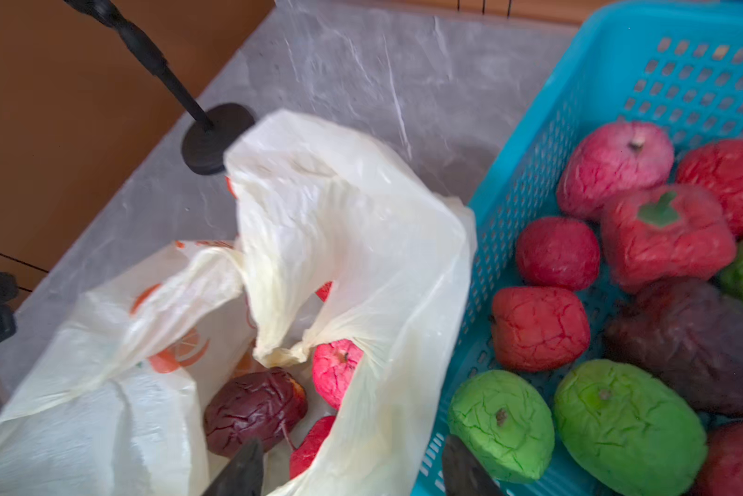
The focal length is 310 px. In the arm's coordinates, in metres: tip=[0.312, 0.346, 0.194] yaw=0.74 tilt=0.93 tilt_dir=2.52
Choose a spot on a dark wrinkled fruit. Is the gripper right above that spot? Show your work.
Dark wrinkled fruit: pixel (257, 407)
Where the gripper would land: (415, 441)
Offset right in the picture ≈ -0.109 m
Offset up in the picture ≈ 0.021 m
Picture right, in the arm's axes = (cos(yaw), sin(yaw)) = (cos(0.74), sin(0.74)) = (0.738, 0.674)
Picture up, in the arm's axes = (-sin(yaw), cos(yaw)) = (-0.674, 0.738)
Move = offset right * picture right + offset up * picture up = -0.109 * (0.738, 0.674) + 0.021 * (-0.674, 0.738) = (-0.095, -0.058) m
Goal = tip + move = (0.312, 0.346) + (-0.095, -0.058) = (0.217, 0.288) m
Length of the move = sqrt((-0.095)^2 + (-0.058)^2) = 0.111 m
Lined up (within 0.02 m)? 0.111 >= 0.02, so no
